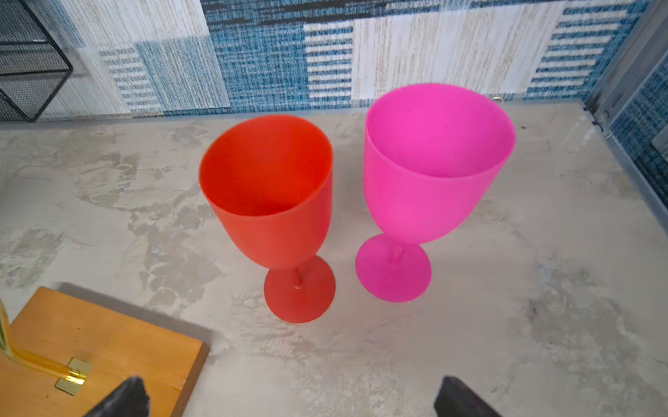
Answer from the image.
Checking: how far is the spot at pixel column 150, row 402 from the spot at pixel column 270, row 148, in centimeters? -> 22.0
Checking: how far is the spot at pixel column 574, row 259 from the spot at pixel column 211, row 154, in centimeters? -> 35.5
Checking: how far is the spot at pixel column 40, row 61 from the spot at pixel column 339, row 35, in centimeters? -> 46.6
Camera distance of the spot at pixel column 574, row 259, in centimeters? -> 33.3
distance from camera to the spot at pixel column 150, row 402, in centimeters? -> 22.4
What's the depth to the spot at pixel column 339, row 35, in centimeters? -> 45.5
